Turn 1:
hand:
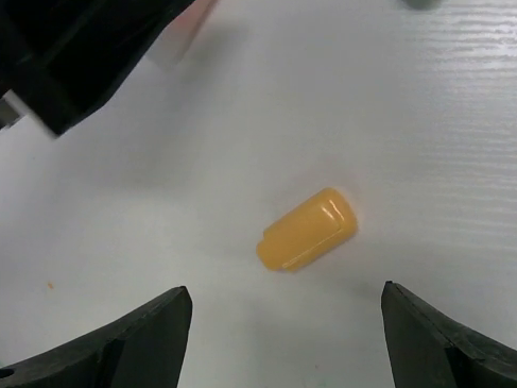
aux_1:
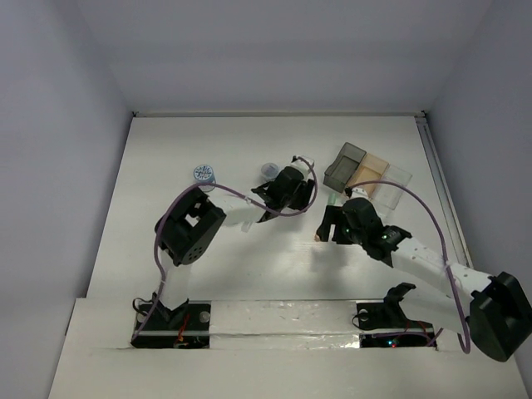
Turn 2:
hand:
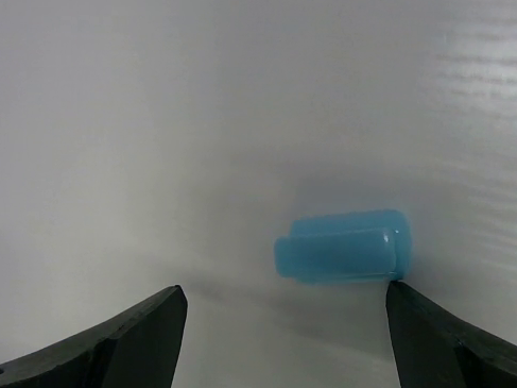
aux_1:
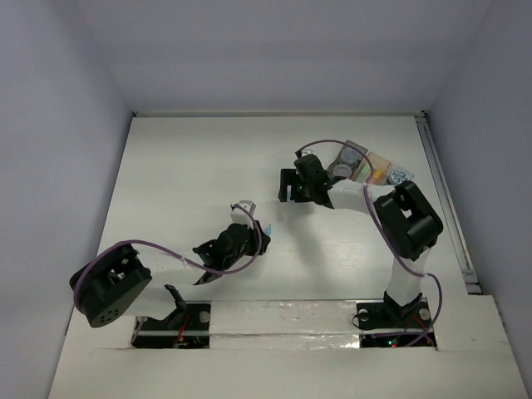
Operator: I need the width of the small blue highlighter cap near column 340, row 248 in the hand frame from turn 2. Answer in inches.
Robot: Around 1.0 inches.
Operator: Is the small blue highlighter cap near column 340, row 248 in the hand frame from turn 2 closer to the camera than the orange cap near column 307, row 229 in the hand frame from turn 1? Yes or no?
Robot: Yes.
